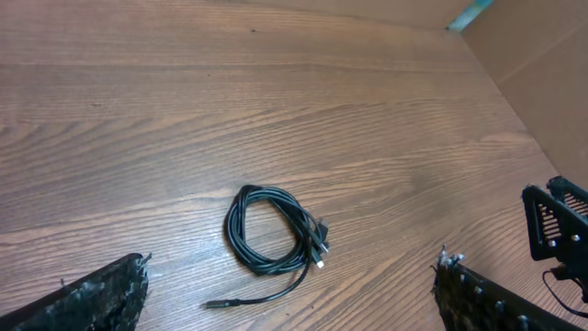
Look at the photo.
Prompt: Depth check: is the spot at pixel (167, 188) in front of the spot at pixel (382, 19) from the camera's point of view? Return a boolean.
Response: True

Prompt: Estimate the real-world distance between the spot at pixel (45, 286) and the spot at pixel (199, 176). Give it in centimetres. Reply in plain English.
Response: Estimated: 18.6 cm.

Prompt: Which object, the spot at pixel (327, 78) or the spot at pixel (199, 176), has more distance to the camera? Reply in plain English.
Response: The spot at pixel (327, 78) is the more distant one.

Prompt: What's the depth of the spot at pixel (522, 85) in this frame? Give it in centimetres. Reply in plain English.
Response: Maybe 83.5 cm.

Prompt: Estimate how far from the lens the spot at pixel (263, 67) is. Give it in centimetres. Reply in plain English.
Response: About 52.7 cm from the camera.

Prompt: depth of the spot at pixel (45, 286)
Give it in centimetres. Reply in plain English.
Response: That's 28.0 cm.

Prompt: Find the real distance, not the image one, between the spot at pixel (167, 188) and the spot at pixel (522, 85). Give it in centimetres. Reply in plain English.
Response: Somewhere around 96.1 cm.

